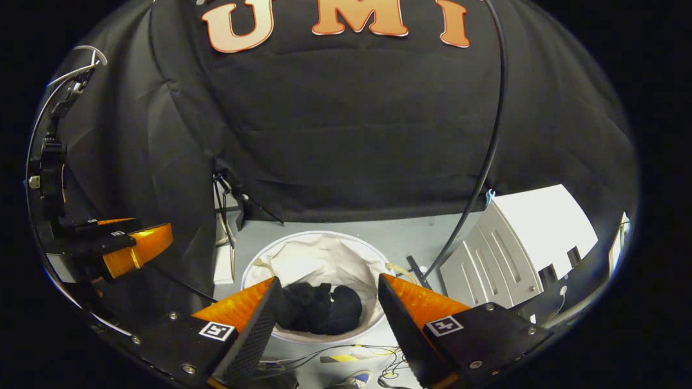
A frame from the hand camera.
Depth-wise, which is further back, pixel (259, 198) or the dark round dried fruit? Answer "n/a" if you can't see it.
n/a
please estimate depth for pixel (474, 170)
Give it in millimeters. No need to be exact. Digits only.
1005
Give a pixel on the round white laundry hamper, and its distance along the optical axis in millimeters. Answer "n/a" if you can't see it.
(271, 257), 568 mm
